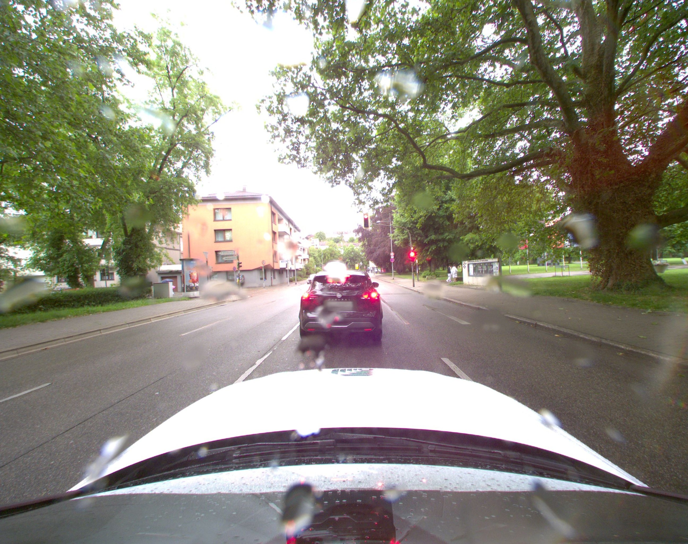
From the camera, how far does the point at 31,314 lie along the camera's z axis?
1022cm

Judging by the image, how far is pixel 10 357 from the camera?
19.6 feet

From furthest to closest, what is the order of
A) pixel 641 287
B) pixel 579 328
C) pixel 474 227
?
pixel 474 227
pixel 641 287
pixel 579 328

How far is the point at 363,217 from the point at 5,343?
20.1 m

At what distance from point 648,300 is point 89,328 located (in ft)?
56.7

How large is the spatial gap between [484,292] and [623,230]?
611 centimetres

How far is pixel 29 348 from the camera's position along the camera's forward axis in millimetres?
6407

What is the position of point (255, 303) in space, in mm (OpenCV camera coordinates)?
(-5385, 1879, 14800)

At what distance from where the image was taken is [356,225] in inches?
2653

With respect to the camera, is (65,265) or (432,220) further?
(432,220)

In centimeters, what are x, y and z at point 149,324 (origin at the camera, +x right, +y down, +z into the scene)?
(-749, 200, 968)

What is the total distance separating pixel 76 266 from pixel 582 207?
29648mm

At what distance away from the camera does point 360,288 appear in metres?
5.30

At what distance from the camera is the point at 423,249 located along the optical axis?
34.7 metres

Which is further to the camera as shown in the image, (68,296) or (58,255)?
(58,255)

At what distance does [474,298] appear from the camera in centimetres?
1211

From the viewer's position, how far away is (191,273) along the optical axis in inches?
823

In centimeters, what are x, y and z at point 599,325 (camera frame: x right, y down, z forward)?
(579, 126, 594)

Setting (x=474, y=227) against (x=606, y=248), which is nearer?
(x=606, y=248)

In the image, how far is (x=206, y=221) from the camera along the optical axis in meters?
33.7

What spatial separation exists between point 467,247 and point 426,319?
22.9 m

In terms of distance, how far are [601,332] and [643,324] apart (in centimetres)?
115

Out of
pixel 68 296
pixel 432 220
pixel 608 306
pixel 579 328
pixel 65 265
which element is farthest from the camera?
pixel 432 220
